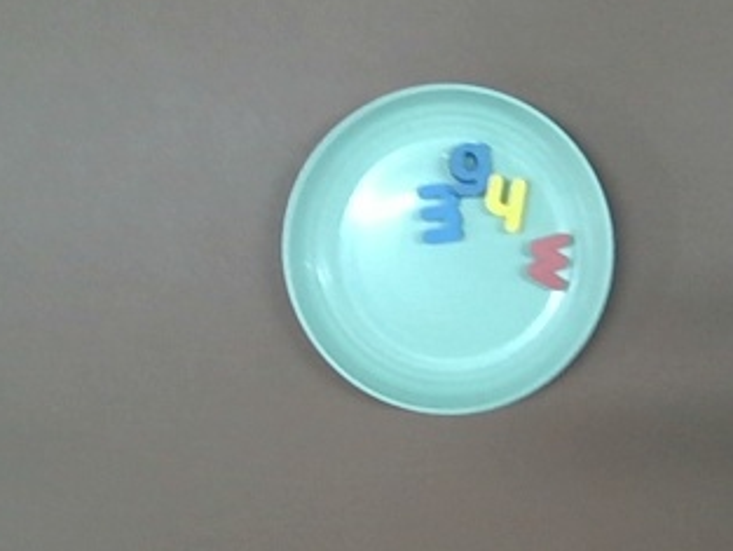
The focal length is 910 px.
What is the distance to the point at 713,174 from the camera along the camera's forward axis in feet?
1.805

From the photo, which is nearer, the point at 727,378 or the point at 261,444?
the point at 727,378

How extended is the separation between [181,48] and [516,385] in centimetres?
29.9

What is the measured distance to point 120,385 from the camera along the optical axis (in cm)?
60.9

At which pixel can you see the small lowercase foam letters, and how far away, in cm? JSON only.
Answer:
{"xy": [516, 207], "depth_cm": 55.5}

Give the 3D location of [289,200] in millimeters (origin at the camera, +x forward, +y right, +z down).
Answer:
(587, -48, -47)

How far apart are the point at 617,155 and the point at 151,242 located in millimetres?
302

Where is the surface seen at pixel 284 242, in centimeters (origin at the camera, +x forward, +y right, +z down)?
(56.1, -4.9, -1.9)

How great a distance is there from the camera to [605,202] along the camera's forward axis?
0.532 metres

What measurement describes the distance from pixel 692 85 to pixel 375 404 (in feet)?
0.926

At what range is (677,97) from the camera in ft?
1.806

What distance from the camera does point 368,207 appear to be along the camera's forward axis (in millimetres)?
574

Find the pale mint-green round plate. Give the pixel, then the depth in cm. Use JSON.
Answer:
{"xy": [366, 327], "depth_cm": 57.5}

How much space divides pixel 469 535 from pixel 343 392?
12.5cm

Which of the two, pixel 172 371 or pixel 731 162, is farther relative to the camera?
pixel 172 371

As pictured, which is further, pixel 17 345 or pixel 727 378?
pixel 17 345

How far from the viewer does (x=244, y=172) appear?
589 millimetres

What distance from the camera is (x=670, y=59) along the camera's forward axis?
0.550 m

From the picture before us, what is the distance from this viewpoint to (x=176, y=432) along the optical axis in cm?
60.6
